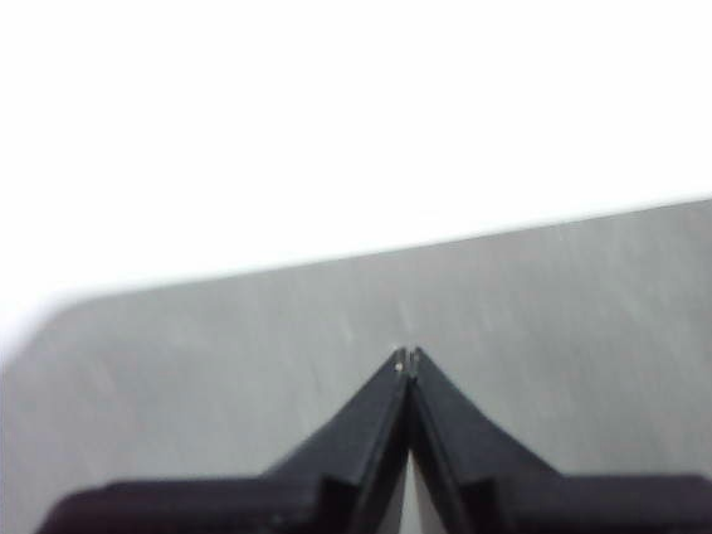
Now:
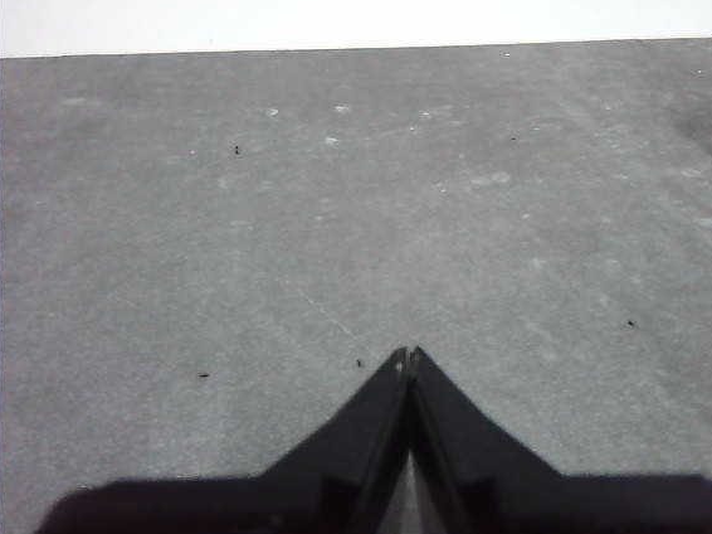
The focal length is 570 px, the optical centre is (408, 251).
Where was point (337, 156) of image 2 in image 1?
hidden
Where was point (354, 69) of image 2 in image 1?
[418, 275]
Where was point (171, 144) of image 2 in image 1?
[264, 389]
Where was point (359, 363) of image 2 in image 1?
out of view
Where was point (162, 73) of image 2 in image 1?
[253, 300]
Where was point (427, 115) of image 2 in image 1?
[489, 327]
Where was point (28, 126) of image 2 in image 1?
[144, 378]
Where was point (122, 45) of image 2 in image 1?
[218, 272]
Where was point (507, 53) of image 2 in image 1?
[560, 238]
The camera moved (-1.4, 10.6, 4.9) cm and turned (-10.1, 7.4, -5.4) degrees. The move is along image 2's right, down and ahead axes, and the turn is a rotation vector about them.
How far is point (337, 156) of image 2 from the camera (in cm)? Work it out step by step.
In image 1: hidden, so can't triangulate
Estimated depth ≈ 46.0 cm
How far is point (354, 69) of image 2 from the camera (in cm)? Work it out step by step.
In image 1: (418, 275)
Lens distortion: small
Without the rotation = (418, 275) rotated by (10.1, -7.4, 5.4) degrees = (346, 171)
Shift in y = 171 - 69 = 102 px
Pixels from centre = 171 - 251 = -80 px
Depth = (focal length × move down - pixels from centre × move ahead) / shift = (570 × 10.6 - (-80) × 4.9) / 102 = (6042 - (-392)) / 102 = 6434 / 102 = 63.1 cm
